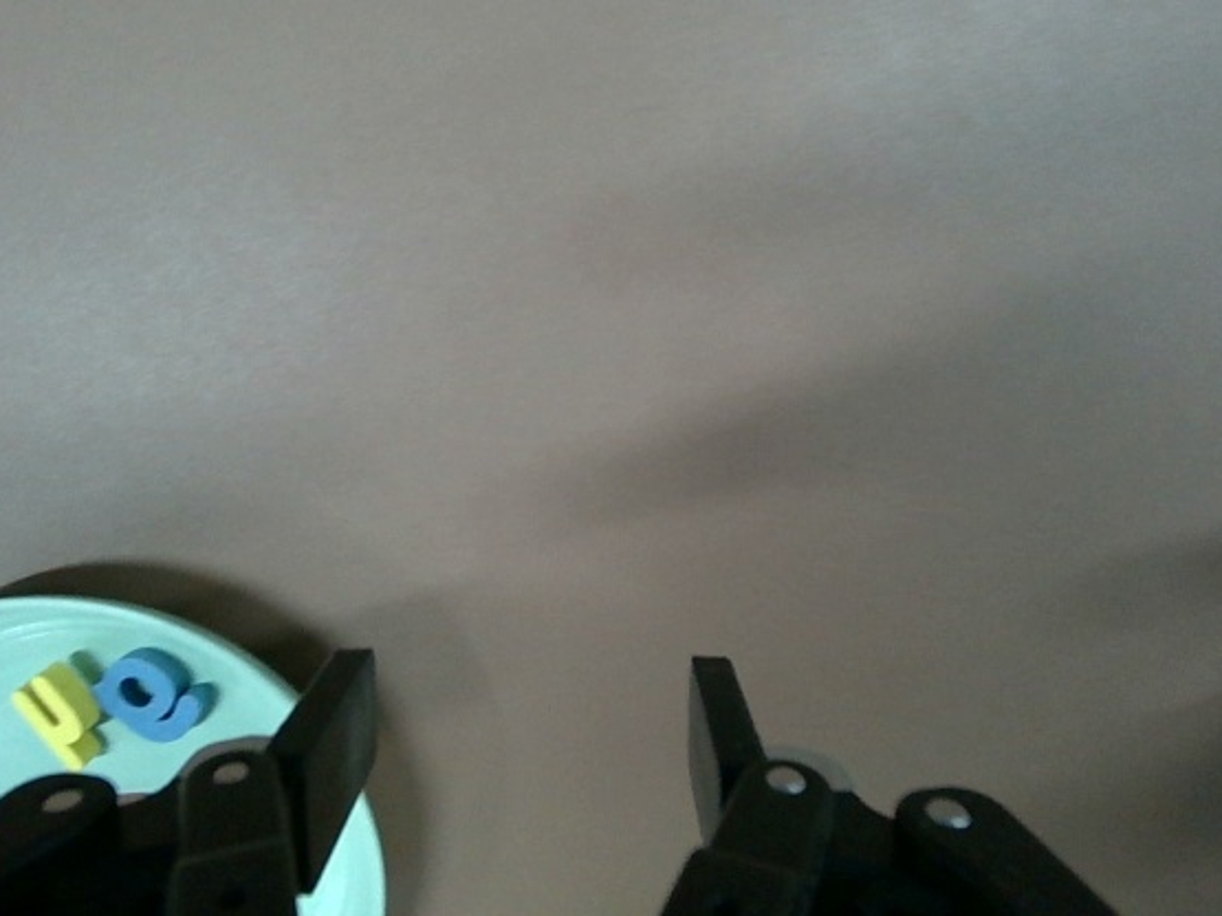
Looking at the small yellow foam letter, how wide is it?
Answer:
22 millimetres
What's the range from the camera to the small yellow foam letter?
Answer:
272 millimetres
